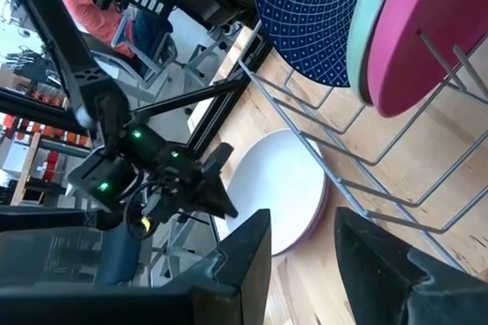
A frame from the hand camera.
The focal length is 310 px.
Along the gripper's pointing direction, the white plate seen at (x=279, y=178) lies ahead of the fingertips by 37.2 centimetres.
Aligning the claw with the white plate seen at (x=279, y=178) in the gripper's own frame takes 0.9 centimetres to the left and 13.8 centimetres down.
